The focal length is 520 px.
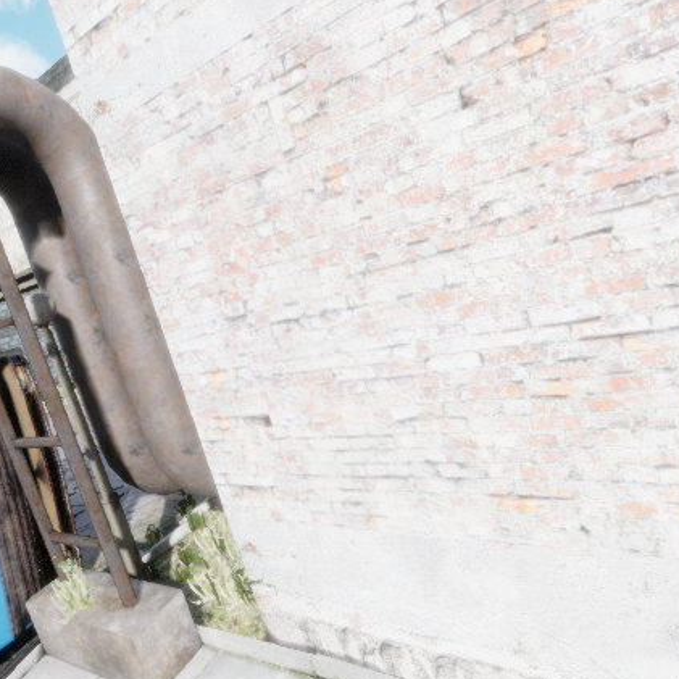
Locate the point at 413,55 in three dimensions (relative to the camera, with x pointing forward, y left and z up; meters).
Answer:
(2.53, -0.35, 1.38)

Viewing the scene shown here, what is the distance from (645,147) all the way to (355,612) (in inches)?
135

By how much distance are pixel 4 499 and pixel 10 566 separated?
26.8 inches

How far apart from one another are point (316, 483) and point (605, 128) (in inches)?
106

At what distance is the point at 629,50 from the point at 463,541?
8.69 feet

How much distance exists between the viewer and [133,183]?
361 cm

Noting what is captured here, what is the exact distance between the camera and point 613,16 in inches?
85.6

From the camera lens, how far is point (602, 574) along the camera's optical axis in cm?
294

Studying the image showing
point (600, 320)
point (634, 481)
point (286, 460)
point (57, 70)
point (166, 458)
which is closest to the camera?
point (600, 320)

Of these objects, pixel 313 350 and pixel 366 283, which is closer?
pixel 366 283

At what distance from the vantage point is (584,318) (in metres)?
2.58

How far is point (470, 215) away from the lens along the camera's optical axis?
2.65m

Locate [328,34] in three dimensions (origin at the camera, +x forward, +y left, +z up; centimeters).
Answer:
(267, 7, 160)

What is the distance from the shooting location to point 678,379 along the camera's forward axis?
249cm

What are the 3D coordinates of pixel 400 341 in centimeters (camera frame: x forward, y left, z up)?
(304, -34, -1)

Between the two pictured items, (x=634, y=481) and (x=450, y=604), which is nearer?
(x=634, y=481)

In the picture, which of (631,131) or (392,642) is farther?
(392,642)

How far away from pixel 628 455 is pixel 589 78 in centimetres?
174

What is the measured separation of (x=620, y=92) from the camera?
2243mm

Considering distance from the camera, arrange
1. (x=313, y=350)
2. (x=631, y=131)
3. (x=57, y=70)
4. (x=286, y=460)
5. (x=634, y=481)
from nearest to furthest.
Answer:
(x=631, y=131) < (x=634, y=481) < (x=313, y=350) < (x=286, y=460) < (x=57, y=70)

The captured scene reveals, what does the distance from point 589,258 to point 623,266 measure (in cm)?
14

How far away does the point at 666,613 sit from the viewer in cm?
285

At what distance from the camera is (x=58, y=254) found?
16.3 ft
